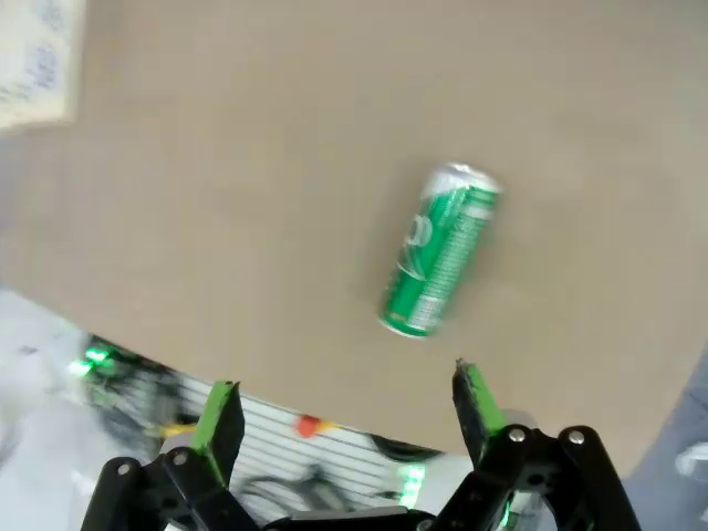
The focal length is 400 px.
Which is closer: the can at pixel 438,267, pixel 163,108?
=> The can at pixel 438,267
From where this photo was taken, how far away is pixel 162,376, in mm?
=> Roughly 680 millimetres
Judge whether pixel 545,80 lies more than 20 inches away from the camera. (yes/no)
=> No
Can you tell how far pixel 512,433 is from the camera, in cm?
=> Roughly 10.4 centimetres
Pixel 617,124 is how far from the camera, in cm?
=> Roughly 25.9 centimetres
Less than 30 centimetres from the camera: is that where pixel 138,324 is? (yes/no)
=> No
